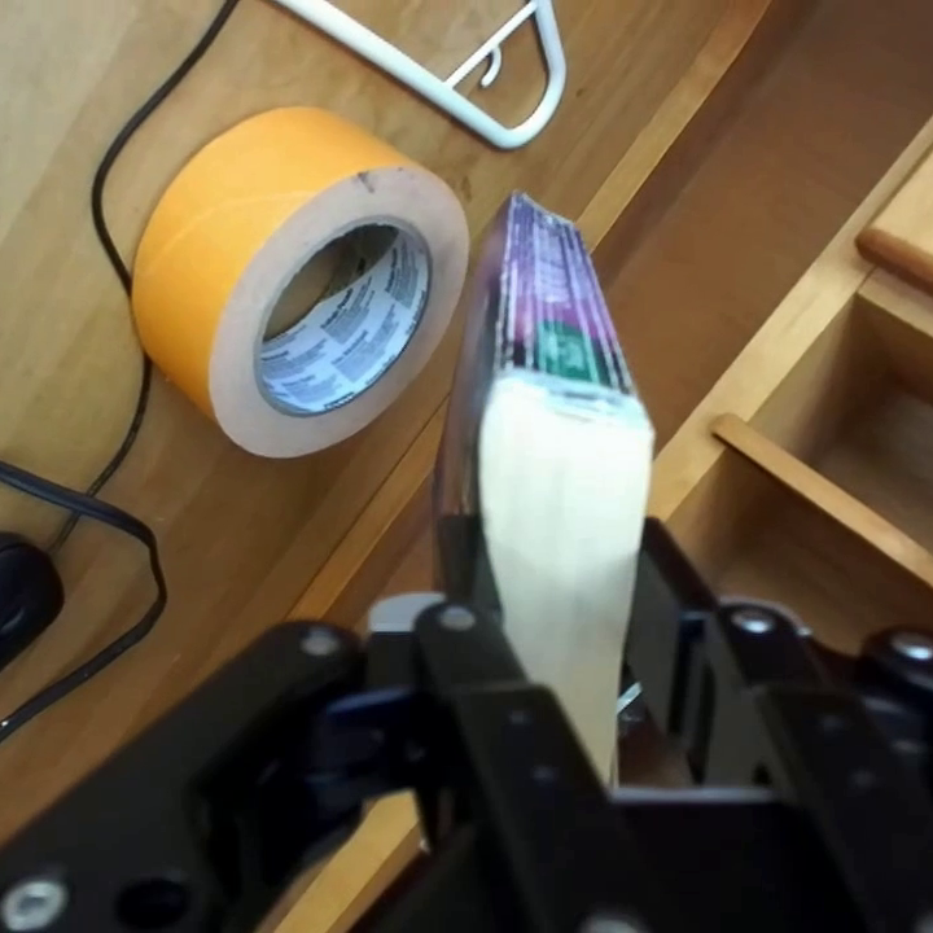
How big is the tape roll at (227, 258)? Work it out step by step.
True size: about 10.8 cm
Opposite edges: (204, 412), (384, 143)
Apparent size = sqrt((384 - 204)^2 + (412 - 143)^2) = 324 px
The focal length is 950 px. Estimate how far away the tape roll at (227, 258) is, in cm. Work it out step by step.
Distance from the camera = focal length * true size / apparent size = 950 * 10.8 / 324 = 31.7 cm
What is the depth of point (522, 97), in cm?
39.9
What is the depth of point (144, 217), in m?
0.32
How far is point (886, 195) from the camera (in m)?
0.32
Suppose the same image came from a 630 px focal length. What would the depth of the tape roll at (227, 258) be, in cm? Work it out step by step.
Distance from the camera = focal length * true size / apparent size = 630 * 10.8 / 324 = 21.0 cm
